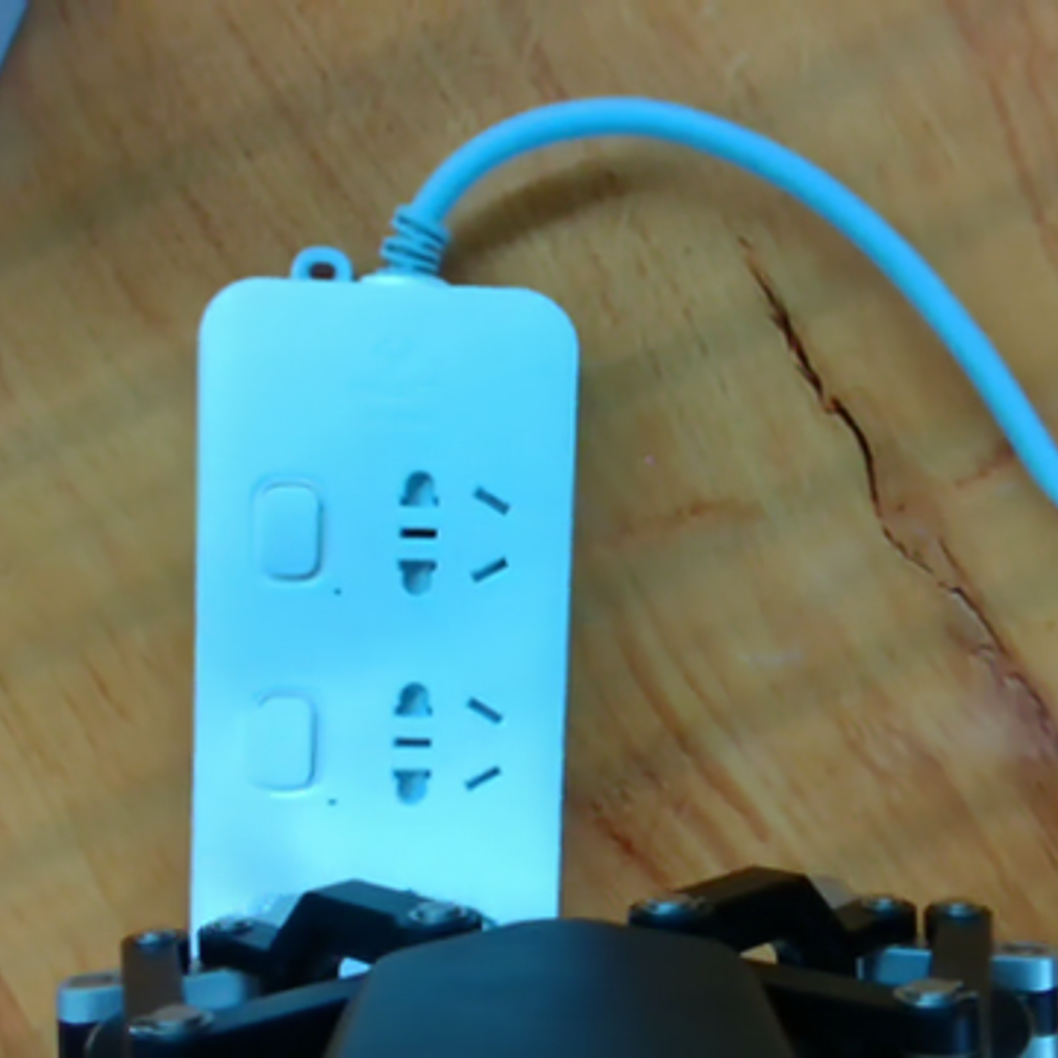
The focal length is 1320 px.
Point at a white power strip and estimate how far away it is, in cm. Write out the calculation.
Position in the image: (386, 383)
Endpoints: (196, 591), (570, 597)
Size in pixels = √((570 − 196)² + (597 − 591)²) = 374 px
Actual size ≈ 7.4 cm
Depth = focal length × actual size ÷ size in pixels = 1320 × 7.4 ÷ 374 = 26.1 cm
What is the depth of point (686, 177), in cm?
28.6
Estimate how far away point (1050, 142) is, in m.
0.287
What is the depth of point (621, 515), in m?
0.292
